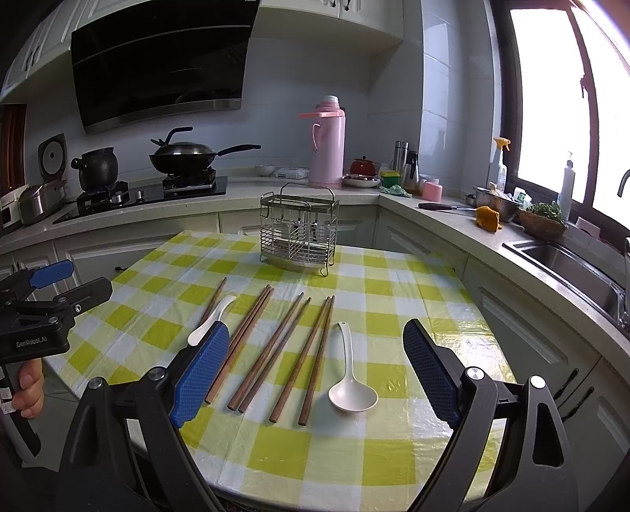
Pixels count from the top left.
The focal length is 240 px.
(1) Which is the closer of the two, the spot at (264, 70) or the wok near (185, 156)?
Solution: wok near (185, 156)
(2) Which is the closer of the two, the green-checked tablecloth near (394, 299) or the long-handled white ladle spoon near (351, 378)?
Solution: long-handled white ladle spoon
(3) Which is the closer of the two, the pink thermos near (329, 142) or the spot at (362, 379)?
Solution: spot at (362, 379)
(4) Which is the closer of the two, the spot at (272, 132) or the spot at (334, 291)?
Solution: spot at (334, 291)
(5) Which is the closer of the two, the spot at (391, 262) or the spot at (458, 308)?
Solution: spot at (458, 308)
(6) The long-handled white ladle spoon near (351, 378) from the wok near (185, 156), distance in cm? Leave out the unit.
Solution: 90.8
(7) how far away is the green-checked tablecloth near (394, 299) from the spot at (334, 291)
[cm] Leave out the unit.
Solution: 11.7
